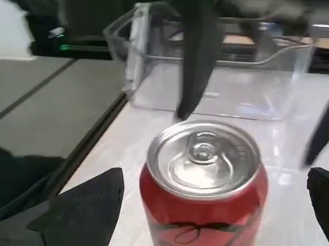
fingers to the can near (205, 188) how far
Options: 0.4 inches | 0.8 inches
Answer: 0.4 inches
